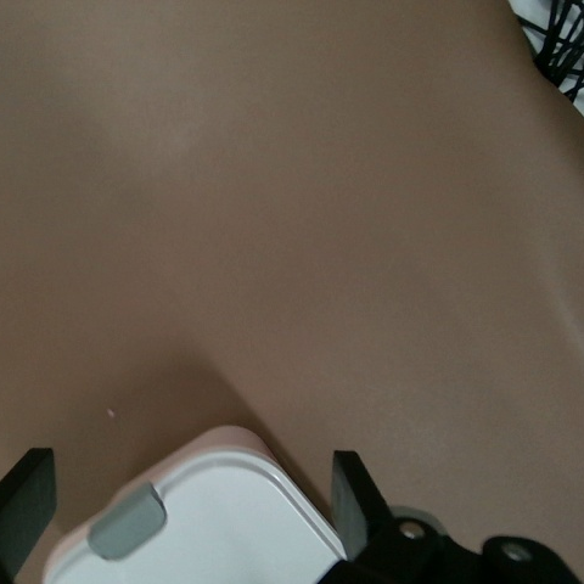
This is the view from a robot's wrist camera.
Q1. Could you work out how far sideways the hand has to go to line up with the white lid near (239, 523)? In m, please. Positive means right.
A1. +0.023

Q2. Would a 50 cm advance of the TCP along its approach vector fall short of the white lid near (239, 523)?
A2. no

